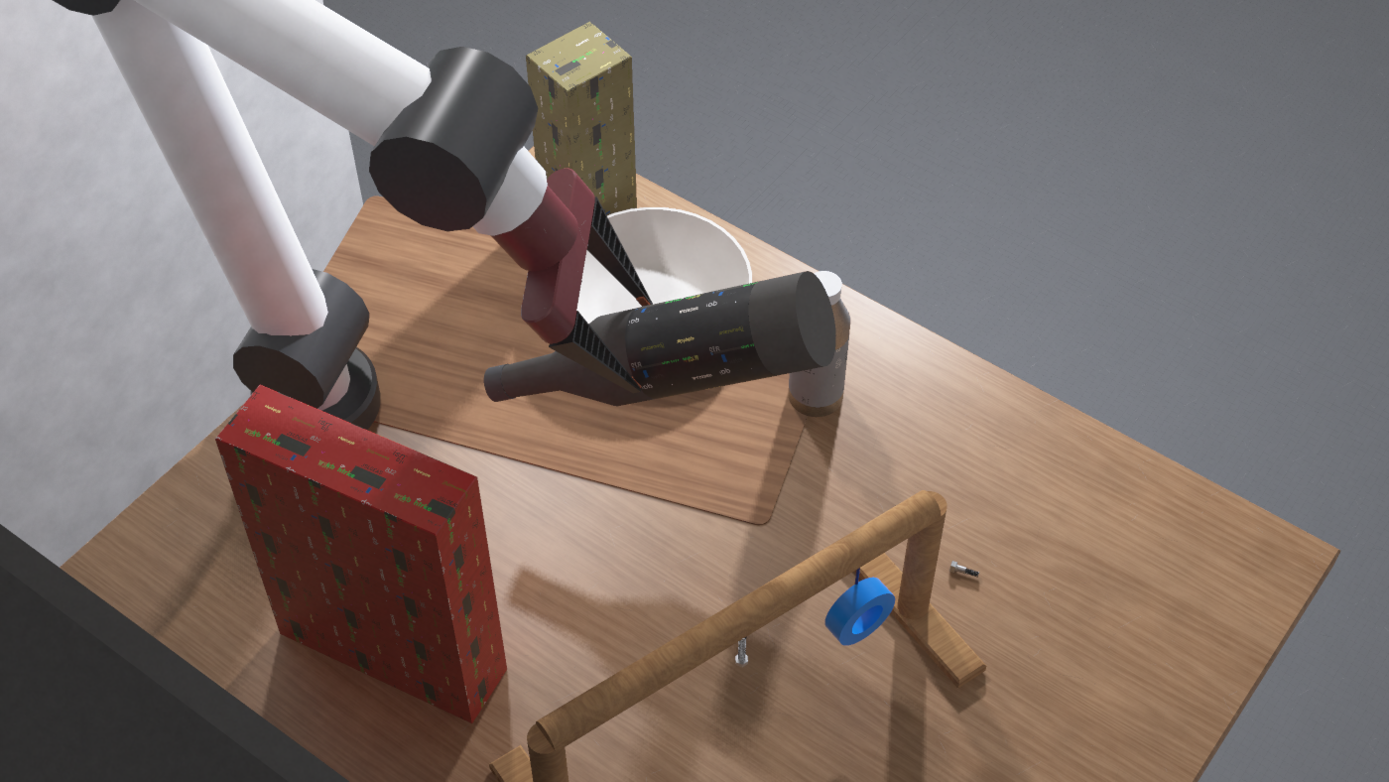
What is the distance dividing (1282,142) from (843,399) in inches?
65.96

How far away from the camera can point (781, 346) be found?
1.445 meters

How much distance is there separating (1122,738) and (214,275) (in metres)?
1.205

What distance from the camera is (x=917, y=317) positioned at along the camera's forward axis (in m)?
2.911

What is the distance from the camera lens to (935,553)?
152.8cm

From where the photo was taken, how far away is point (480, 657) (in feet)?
4.968

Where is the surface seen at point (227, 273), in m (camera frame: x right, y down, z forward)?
(-0.393, -0.099, 1.585)

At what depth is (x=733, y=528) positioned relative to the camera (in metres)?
1.675

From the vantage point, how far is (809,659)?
159.2 cm

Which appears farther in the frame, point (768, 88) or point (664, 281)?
point (768, 88)

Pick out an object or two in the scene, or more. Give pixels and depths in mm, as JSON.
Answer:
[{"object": "box", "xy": [368, 550], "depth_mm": 1405}]

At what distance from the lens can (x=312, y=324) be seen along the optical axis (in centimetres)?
163.6

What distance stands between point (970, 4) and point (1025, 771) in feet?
6.912

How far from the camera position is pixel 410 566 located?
1.392 metres

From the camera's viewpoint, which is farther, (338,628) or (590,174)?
(590,174)

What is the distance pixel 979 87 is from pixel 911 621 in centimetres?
180.8

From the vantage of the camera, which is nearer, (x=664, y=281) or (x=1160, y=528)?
(x=1160, y=528)

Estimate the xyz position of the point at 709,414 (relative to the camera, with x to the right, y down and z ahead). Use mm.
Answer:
(14, 22, 1752)
